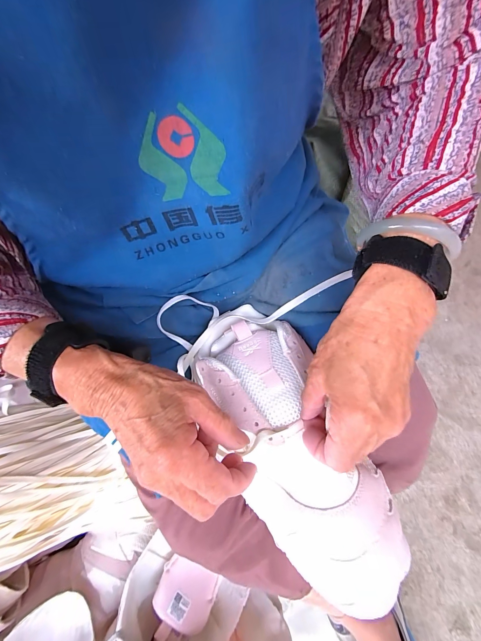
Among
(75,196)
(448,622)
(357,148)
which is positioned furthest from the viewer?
(448,622)

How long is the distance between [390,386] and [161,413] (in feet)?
0.481

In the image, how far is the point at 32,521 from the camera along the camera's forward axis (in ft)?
1.220

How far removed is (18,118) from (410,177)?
238mm

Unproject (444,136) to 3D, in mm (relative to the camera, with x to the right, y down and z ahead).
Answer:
(136, -123, 181)

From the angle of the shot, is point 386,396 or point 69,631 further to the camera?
point 69,631

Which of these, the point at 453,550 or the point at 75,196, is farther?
the point at 453,550

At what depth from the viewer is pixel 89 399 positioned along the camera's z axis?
0.630ft

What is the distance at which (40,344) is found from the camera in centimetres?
19.1

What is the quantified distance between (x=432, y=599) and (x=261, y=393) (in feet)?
2.162

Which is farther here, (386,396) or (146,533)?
(146,533)

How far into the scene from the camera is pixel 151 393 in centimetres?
18.6

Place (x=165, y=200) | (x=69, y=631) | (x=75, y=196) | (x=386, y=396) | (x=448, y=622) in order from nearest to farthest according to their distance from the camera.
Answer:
(x=386, y=396) < (x=75, y=196) < (x=165, y=200) < (x=69, y=631) < (x=448, y=622)

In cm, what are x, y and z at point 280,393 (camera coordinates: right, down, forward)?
(3.6, 6.7, 24.8)

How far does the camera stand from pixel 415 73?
0.191 meters

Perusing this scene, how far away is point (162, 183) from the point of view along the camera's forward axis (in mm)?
217

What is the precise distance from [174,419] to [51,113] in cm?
19.2

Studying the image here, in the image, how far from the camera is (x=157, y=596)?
1.271 feet

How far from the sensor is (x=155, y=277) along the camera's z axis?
0.889ft

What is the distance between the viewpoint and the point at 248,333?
0.946ft

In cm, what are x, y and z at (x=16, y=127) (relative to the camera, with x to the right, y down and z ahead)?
(-12.1, -10.5, 14.7)

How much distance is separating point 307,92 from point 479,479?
0.790 m

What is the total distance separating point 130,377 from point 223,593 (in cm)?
42.6
